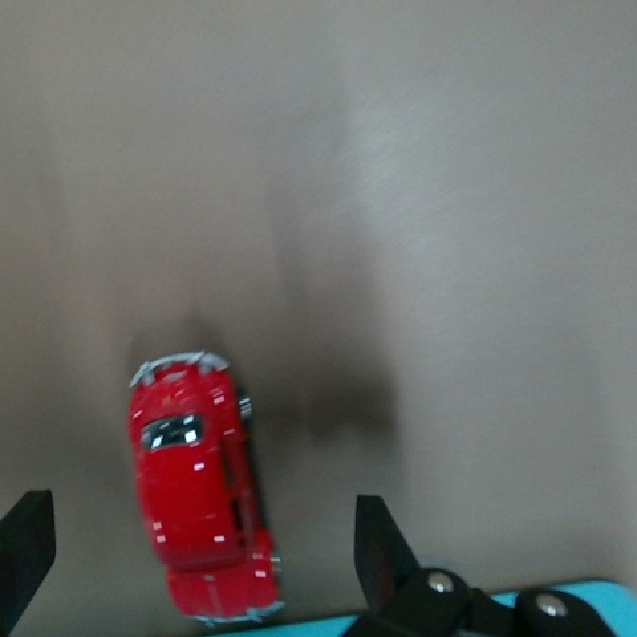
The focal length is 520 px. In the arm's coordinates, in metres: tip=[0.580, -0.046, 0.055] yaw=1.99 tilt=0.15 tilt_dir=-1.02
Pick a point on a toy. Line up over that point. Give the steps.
Toy: pixel (189, 417)
Going straight down, the gripper lands at: (223, 473)
Offset right in the picture ≈ -0.013 m
Offset up in the picture ≈ 0.020 m
Picture right, in the arm's axes = (cos(yaw), sin(yaw)) = (cos(1.99), sin(1.99)) = (-0.407, 0.913)
Picture up, in the arm's axes = (-sin(yaw), cos(yaw)) = (-0.913, -0.407)
Move = offset right · picture right + offset up · picture up = -0.013 · (-0.407, 0.913) + 0.020 · (-0.913, -0.407) = (-0.013, -0.020) m
Goal = tip + move = (0.580, -0.046) + (-0.013, -0.020) = (0.567, -0.066) m
Length of the move = √((-0.013)² + (-0.020)²) = 0.024 m
Lined up before the move (within 0.02 m)? 0.024 ≥ 0.02, so no
